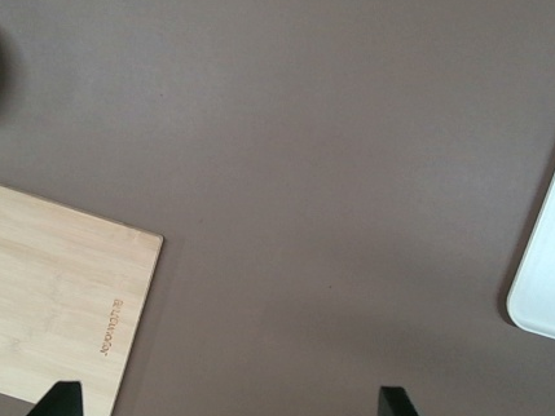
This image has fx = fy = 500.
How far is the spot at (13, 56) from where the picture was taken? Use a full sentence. The distance from the camera to the spot at (13, 56) is 54.8 cm.
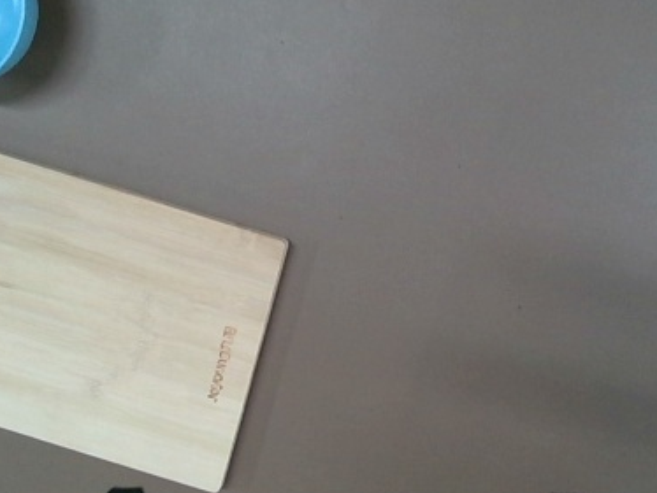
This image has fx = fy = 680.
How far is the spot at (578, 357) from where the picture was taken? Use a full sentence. The distance from the camera to the spot at (578, 357) is 55.9 cm.
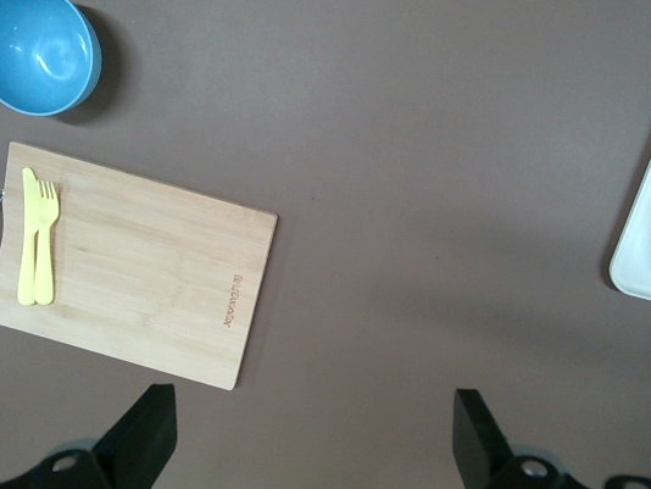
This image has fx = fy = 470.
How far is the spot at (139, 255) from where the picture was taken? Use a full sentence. The distance from the camera to the spot at (139, 255) is 58.8 cm.
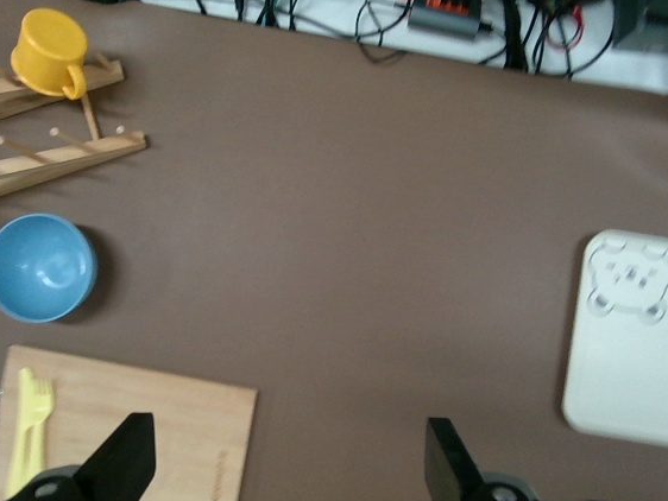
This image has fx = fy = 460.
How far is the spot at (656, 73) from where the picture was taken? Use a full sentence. The distance from the camera to the spot at (656, 73) is 65.8 cm.
